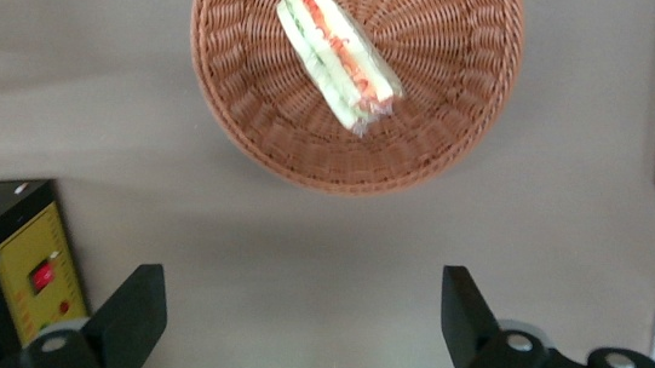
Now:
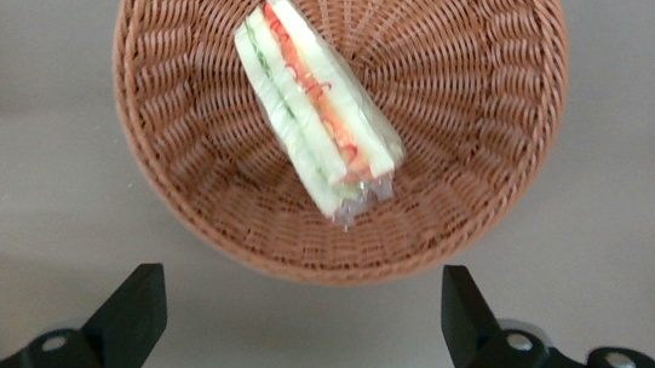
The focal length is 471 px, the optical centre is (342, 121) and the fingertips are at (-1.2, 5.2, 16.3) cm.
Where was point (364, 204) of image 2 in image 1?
[373, 121]
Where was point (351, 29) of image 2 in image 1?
[363, 1]
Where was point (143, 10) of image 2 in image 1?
out of view
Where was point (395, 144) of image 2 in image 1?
[396, 83]
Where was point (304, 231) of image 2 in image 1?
[330, 158]
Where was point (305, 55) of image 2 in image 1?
[330, 19]
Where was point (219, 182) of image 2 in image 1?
[265, 120]
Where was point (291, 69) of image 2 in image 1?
[320, 30]
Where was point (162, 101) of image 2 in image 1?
[224, 58]
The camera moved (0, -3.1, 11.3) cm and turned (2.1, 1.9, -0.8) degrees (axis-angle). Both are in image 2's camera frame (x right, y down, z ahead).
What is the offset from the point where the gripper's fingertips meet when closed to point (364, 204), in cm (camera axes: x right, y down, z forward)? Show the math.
Match in image 1: (373, 121)
Lens distortion: small
Without the rotation = (373, 121) rotated by (-2.1, -1.9, 0.8) degrees = (357, 139)
Shift in y = 139 - 204 = -65 px
Pixels from centre = 139 - 121 = 18 px
Depth = (focal length · move down - pixels from centre · move ahead) / shift = (471 · (-3.1) - 18 · 11.3) / (-65) = (-1460.1 - 203.4) / (-65) = -1663.5 / (-65) = 25.6 cm
Right of the camera = (x - centre x) · depth / focal length = (364 - 342) · 25.6 / 471 = 1.2 cm
Down from the camera = (y - centre y) · depth / focal length = (204 - 121) · 25.6 / 471 = 4.5 cm
From the fingertips = (right, down, depth) - fingertips = (1.2, 4.5, 25.6) - (-1.2, 5.2, 16.3) = (2.4, -0.7, 9.3) cm
Between the fingers? no
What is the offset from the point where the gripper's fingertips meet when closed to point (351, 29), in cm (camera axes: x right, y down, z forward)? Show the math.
Match in image 1: (363, 1)
Lens distortion: small
Without the rotation = (363, 1) rotated by (-2.1, -1.9, 0.8) degrees = (349, 20)
Shift in y = 20 - 29 = -9 px, too small to triangulate
Depth ≈ 33.0 cm
Right of the camera = (x - centre x) · depth / focal length = (351 - 342) · 33.0 / 471 = 0.6 cm
Down from the camera = (y - centre y) · depth / focal length = (29 - 121) · 33.0 / 471 = -6.4 cm
From the fingertips = (right, down, depth) - fingertips = (0.6, -6.4, 33.0) - (-1.2, 5.2, 16.3) = (1.8, -11.6, 16.7) cm
Between the fingers? no
